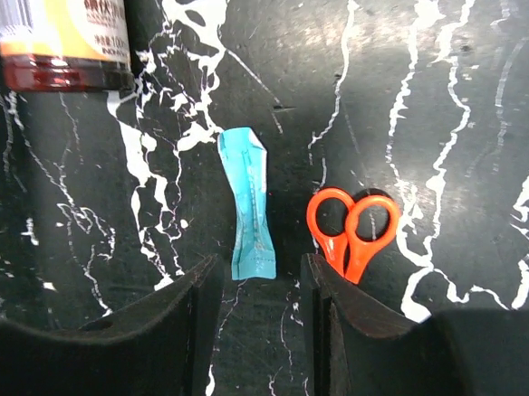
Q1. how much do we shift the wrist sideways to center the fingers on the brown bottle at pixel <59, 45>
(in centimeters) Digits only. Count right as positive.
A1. -6.6

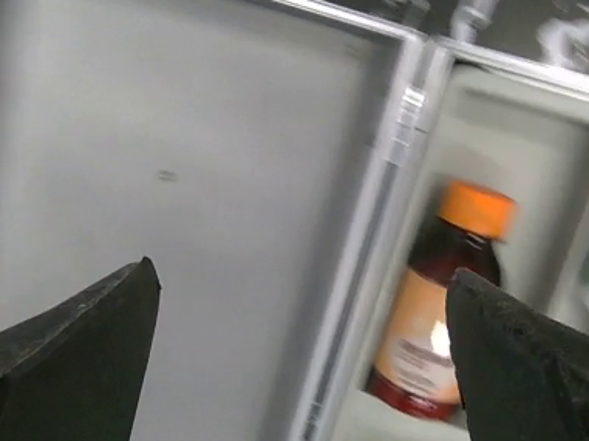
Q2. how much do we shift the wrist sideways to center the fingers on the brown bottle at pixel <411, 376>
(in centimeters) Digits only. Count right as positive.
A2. 4.6

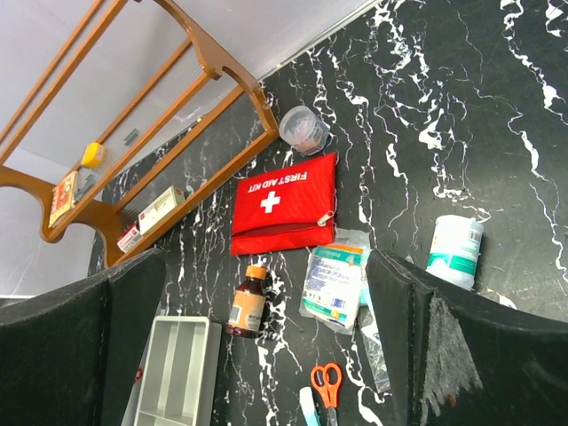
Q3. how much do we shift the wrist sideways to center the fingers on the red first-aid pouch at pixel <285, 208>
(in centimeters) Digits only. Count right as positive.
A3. 1.3

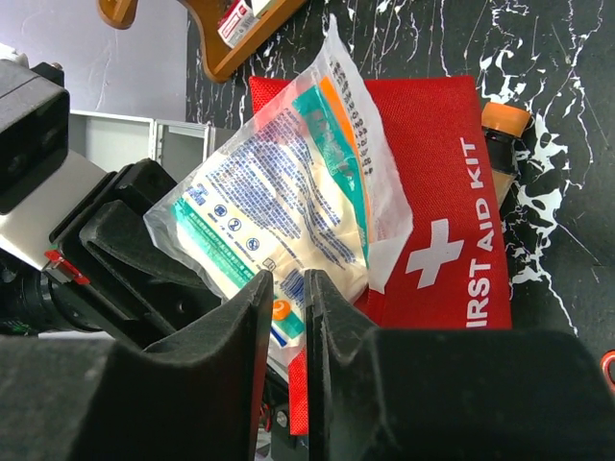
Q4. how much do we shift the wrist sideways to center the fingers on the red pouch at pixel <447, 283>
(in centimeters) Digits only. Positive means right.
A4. 8.0

